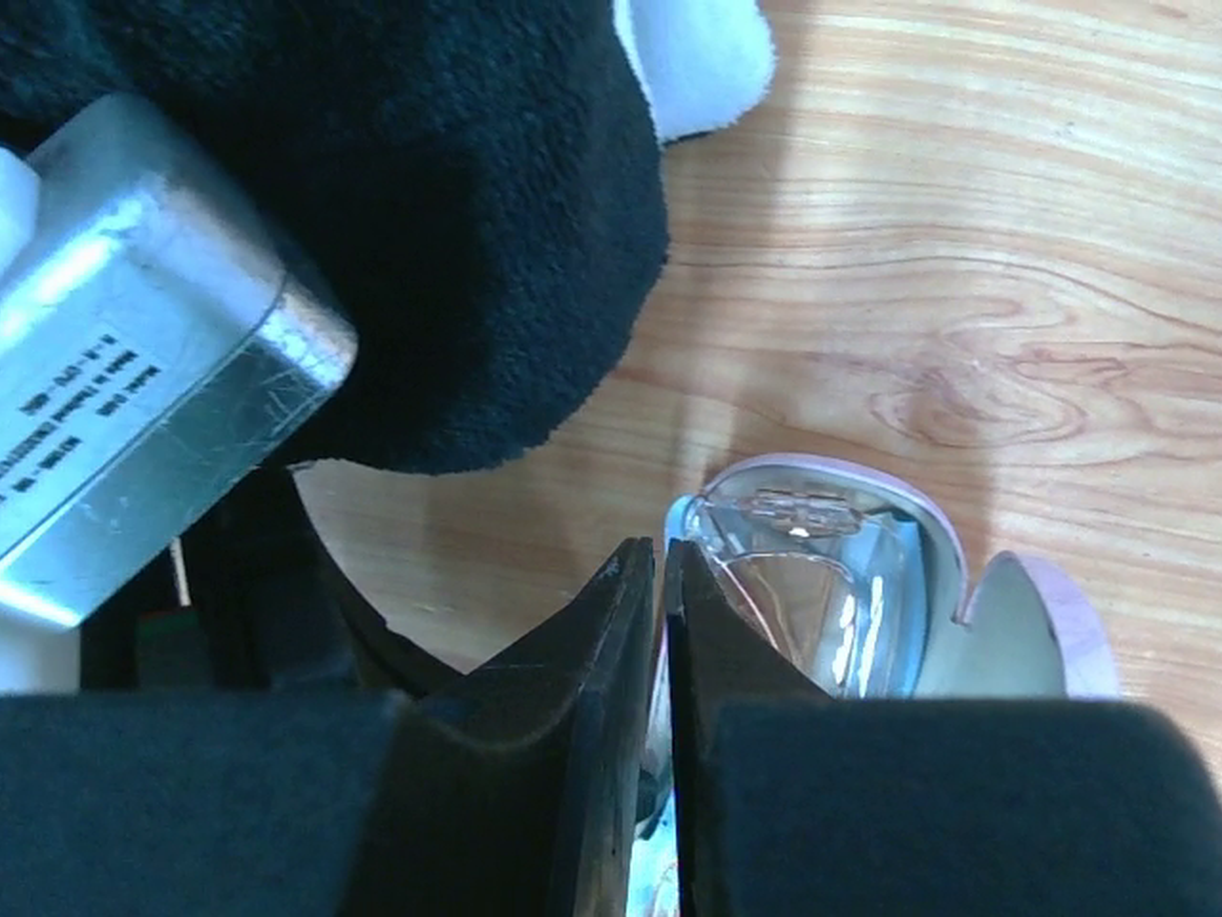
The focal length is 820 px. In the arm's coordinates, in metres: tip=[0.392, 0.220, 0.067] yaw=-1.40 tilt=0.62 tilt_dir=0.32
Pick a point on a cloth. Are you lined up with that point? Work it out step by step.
Cloth: pixel (426, 125)
Going straight down, the gripper lands at: (686, 491)
Error right in the picture ~ -0.018 m
Error up in the picture ~ 0.069 m
Picture right, in the arm's axes = (cos(yaw), sin(yaw)) = (cos(-1.40), sin(-1.40)) = (0.170, -0.985)
Picture up, in the arm's axes = (-sin(yaw), cos(yaw)) = (0.985, 0.170)
Move = error right * picture right + error up * picture up = -0.018 * (0.170, -0.985) + 0.069 * (0.985, 0.170) = (0.065, 0.029) m
Goal = tip + move = (0.392, 0.220) + (0.065, 0.029) = (0.457, 0.249) m
Length of the move = sqrt(0.065**2 + 0.029**2) = 0.071 m
Lined up (within 0.02 m)? 0.071 >= 0.02, so no
